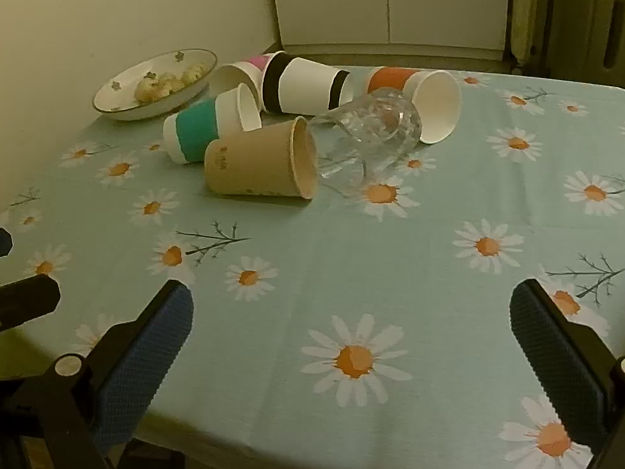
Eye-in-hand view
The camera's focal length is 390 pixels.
(1) To land on the teal-banded white cup at (233,111), should the pale blue daisy-print cloth at (350,359) move up or down on screen?
Solution: Up.
(2) How should the brown kraft paper cup at (272,160) be displaced, using the camera's left/right, up/down and forward/back directions, so that it sits where the pale blue daisy-print cloth at (350,359) is? Measure in cm.
Solution: 6.1 centimetres to the right / 12.6 centimetres down / 8.4 centimetres back.
(3) Given the teal-banded white cup at (233,111), is the pale blue daisy-print cloth at (350,359) left or right of it in the image?
Solution: Right.
(4) Is the brown kraft paper cup at (272,160) less than 3 centimetres wide from edge to edge? Return a boolean.
Solution: False
(5) Toward the pale blue daisy-print cloth at (350,359): does the teal-banded white cup at (233,111) go closer to the camera or farther from the camera?
Solution: Closer.
